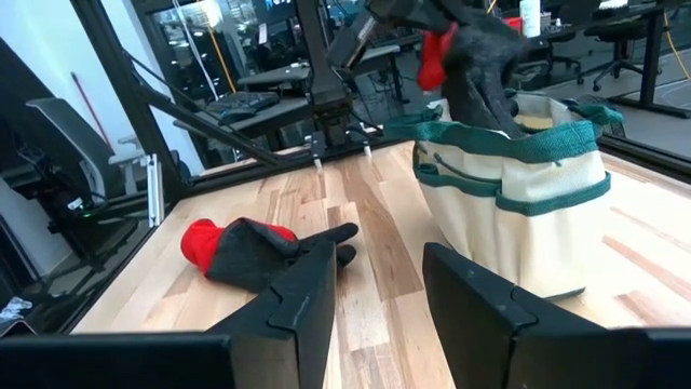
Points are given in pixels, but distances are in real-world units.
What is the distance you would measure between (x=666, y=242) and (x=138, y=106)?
77.7 cm

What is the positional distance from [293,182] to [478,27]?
459mm

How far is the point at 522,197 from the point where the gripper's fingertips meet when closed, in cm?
16.2

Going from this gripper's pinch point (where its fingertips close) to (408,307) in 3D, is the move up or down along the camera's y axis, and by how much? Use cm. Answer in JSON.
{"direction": "down", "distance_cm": 8.3}

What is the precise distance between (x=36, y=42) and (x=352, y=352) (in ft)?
9.057

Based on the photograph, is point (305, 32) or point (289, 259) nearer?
point (289, 259)

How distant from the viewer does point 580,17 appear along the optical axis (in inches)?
91.49

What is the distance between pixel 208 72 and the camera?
9.439 feet

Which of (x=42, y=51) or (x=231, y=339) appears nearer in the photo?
(x=231, y=339)

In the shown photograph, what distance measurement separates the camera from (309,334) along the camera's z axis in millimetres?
68

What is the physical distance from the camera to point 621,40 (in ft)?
9.758

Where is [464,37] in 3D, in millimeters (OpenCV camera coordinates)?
(92, -127, 279)

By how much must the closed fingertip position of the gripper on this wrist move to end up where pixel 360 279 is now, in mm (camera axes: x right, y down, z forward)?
(0, 69, 259)

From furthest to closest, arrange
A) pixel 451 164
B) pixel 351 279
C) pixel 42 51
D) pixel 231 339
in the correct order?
pixel 42 51 → pixel 351 279 → pixel 451 164 → pixel 231 339

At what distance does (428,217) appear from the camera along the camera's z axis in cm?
44.8

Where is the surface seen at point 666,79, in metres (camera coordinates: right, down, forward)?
(2.681, -0.984, 2.927)

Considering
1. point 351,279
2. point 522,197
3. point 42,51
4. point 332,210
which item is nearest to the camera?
point 522,197

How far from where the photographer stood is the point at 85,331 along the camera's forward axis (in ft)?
1.299

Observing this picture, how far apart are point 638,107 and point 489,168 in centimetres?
330.0

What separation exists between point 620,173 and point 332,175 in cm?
43.8

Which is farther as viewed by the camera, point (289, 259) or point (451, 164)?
point (289, 259)

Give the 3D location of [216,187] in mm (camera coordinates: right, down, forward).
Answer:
(-282, -18, 737)

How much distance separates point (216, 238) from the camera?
446mm

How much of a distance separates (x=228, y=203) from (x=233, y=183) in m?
0.095

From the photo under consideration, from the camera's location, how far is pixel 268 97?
47.38 inches

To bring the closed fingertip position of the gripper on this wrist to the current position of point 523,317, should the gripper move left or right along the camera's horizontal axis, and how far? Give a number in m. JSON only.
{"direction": "right", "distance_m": 0.020}

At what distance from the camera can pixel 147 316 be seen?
396 millimetres
